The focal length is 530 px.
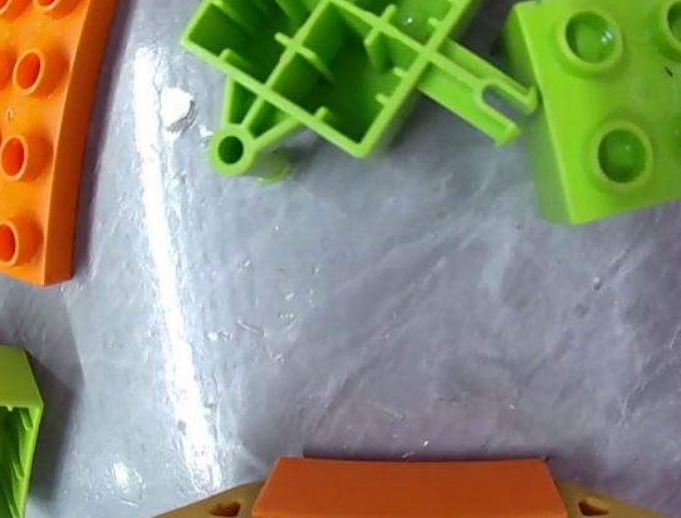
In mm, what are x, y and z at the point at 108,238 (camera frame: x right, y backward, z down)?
(-46, -97, -4)

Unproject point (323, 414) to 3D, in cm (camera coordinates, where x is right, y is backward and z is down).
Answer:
(-0.3, -9.4, 2.8)

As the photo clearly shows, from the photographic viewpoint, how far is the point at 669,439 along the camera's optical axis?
0.278 ft

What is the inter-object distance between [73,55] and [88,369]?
0.06 metres

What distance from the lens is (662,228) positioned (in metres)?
0.08

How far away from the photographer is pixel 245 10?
71 millimetres

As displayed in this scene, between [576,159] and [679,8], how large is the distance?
0.099 feet

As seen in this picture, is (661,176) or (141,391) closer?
(661,176)

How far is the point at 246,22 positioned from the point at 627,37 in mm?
55

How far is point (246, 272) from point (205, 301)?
0.033ft

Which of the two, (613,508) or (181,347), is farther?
(181,347)

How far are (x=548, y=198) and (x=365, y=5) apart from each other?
0.04m

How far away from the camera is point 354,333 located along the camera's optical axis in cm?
9.1

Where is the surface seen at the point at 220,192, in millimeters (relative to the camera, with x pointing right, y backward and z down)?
(-21, -92, -12)

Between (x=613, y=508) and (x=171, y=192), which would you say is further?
(x=171, y=192)

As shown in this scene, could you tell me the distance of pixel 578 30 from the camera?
61 millimetres

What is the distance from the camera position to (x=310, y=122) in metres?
0.06

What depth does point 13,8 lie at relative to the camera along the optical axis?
8.2 centimetres

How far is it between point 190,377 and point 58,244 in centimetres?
3.7

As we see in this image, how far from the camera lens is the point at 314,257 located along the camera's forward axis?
91mm

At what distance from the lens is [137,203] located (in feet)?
0.31
